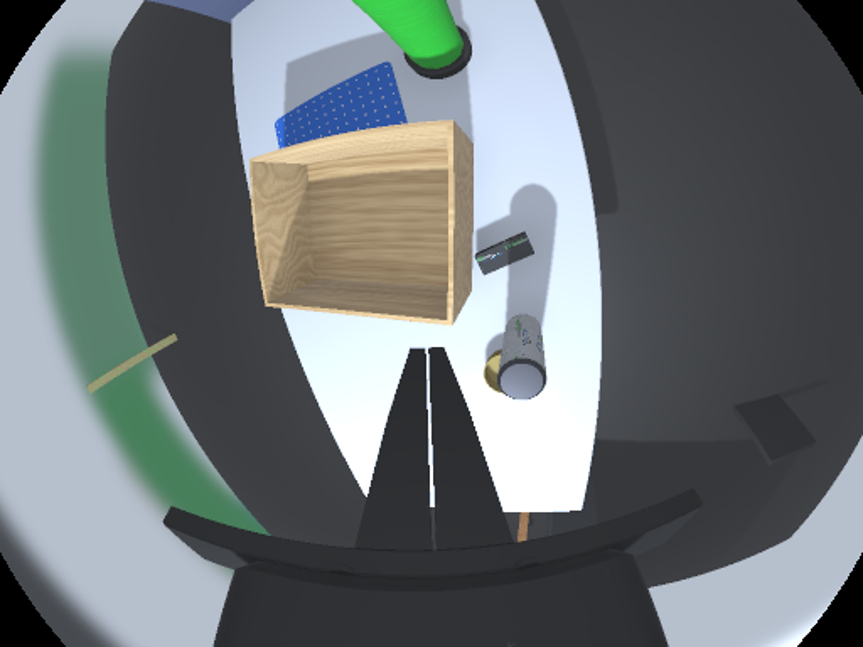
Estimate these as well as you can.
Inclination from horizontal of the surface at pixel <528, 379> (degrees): 0
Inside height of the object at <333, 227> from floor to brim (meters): 0.119
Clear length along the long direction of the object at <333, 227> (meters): 0.251
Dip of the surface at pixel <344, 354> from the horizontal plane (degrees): 0
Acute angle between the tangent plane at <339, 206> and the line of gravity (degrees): 90
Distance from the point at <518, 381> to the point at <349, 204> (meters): 0.334
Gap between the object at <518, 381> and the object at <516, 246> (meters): 0.073
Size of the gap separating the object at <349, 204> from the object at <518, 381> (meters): 0.066
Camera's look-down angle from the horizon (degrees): 62
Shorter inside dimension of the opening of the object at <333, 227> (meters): 0.191
